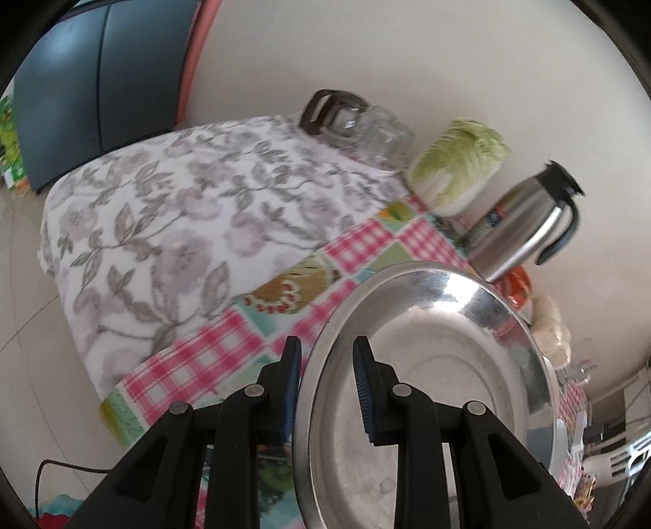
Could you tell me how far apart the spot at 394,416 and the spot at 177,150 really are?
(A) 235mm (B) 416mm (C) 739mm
B

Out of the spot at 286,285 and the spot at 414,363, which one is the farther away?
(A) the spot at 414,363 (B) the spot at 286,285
B

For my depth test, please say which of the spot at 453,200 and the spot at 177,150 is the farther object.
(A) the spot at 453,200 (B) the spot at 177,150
A

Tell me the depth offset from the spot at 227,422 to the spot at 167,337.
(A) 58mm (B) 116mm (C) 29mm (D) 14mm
B

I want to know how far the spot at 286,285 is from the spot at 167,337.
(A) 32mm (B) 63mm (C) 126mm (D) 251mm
C

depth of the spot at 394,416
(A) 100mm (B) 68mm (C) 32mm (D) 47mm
B

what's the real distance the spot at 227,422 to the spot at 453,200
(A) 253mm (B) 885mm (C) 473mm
C

